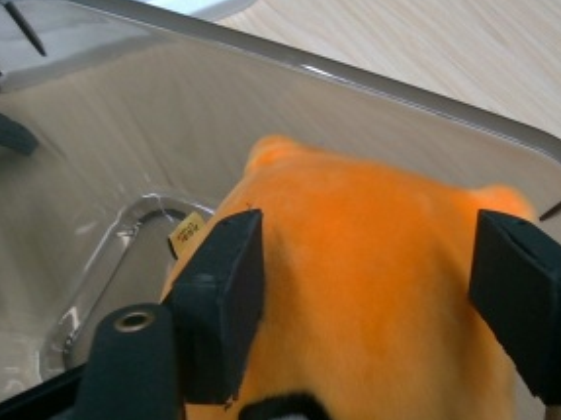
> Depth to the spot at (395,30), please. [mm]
Roughly 323 millimetres.
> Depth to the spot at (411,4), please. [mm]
Roughly 334 millimetres.
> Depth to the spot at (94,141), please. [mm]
Roughly 293 millimetres.
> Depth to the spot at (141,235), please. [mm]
Roughly 264 millimetres.
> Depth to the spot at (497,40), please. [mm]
Roughly 316 millimetres.
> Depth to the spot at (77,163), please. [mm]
Roughly 287 millimetres.
